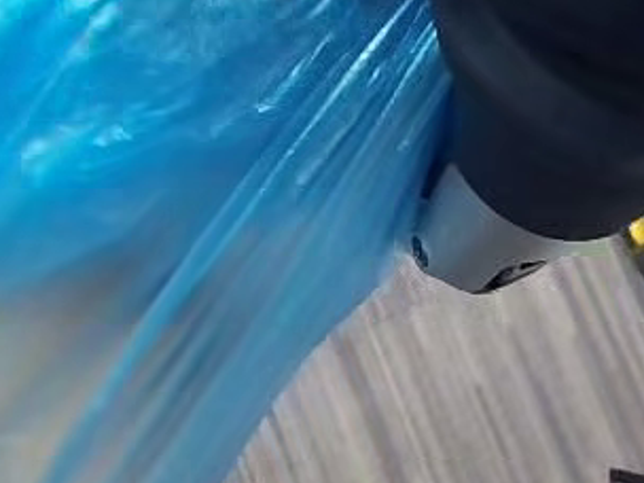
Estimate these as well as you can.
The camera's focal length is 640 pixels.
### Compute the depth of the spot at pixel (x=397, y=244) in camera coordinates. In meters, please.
0.105 meters or so.

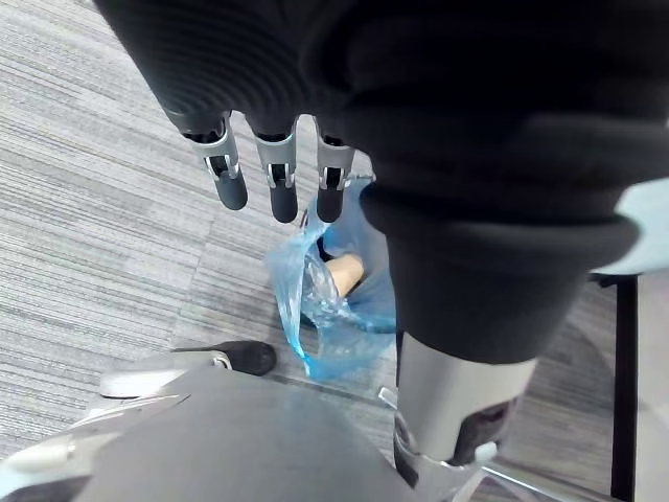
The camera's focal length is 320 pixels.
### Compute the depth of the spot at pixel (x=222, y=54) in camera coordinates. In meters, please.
0.062 meters or so.

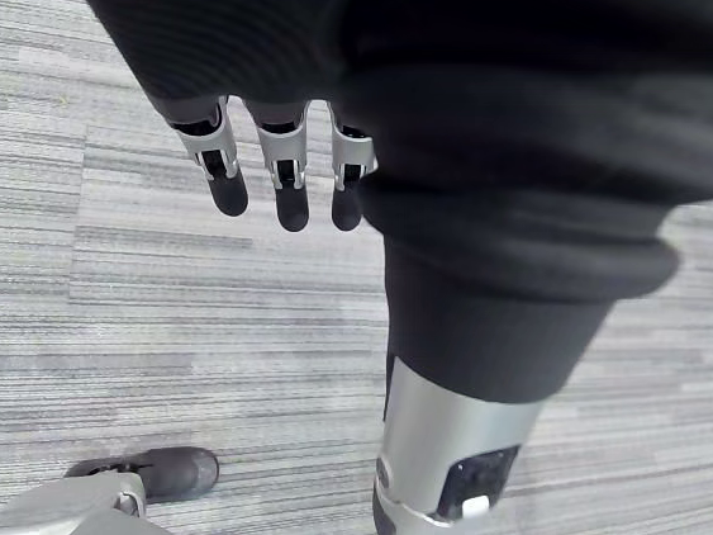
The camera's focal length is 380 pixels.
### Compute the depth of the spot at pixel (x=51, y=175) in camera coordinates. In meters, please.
0.559 meters or so.

